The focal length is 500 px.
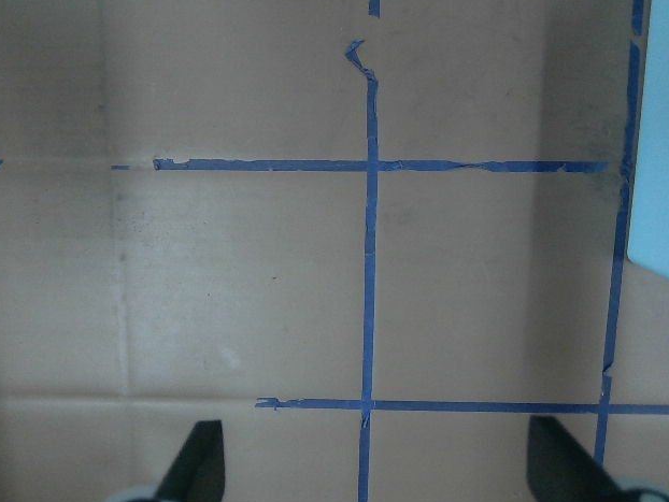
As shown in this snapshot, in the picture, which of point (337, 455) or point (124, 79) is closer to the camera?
point (124, 79)

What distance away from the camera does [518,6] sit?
44.3 cm

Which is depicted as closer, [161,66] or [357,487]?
[161,66]

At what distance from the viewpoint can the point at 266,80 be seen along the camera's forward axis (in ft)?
1.51

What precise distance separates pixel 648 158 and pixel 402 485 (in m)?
0.39

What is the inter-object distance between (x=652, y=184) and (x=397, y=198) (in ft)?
0.72

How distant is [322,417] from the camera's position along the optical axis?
511mm

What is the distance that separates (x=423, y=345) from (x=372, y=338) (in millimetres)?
51

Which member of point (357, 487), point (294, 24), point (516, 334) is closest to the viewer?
point (294, 24)

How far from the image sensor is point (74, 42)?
46.2 cm

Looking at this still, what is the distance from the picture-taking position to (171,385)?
51.2cm

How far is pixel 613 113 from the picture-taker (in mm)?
454

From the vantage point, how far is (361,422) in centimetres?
51.0

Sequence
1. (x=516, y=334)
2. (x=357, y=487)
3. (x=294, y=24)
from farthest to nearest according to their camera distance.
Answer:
(x=357, y=487)
(x=516, y=334)
(x=294, y=24)

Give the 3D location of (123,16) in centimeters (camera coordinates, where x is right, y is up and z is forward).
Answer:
(-19.5, 21.6, 45.6)

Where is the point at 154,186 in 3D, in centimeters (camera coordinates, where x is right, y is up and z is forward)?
(-17.4, 6.2, 48.0)

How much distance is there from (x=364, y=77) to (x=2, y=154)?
35.5 centimetres

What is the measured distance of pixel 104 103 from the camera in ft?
1.54

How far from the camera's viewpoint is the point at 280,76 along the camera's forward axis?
46.0 centimetres

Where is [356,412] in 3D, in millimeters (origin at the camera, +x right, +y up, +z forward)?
(23, -165, 509)

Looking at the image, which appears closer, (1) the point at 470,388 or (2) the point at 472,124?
(2) the point at 472,124

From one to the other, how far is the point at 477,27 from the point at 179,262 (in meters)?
0.36

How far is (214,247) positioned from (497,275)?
27.7 centimetres
